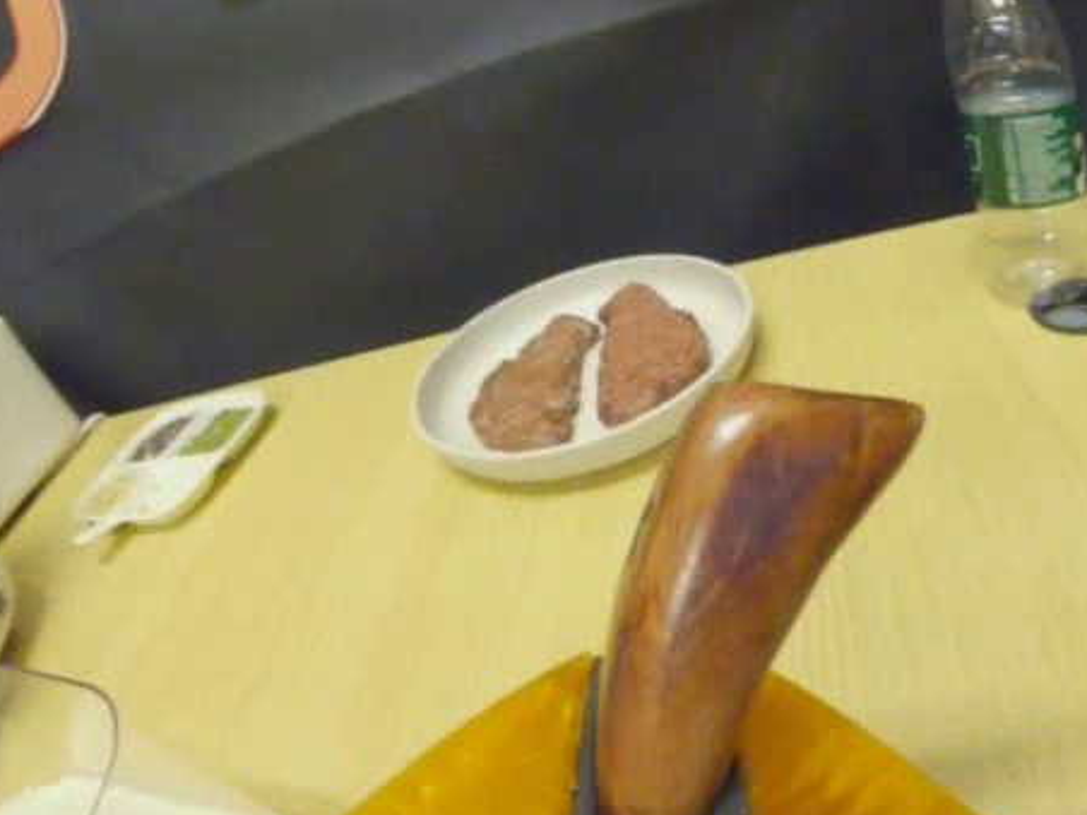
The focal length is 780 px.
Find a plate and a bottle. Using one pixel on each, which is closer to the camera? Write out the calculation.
Plate: at (696, 287), depth ≈ 47.5 cm
Bottle: at (1006, 39), depth ≈ 31.4 cm
Depths: 31.4 < 47.5
Answer: bottle
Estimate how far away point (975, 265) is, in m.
0.44
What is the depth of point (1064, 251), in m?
0.37
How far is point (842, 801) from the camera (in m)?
0.09
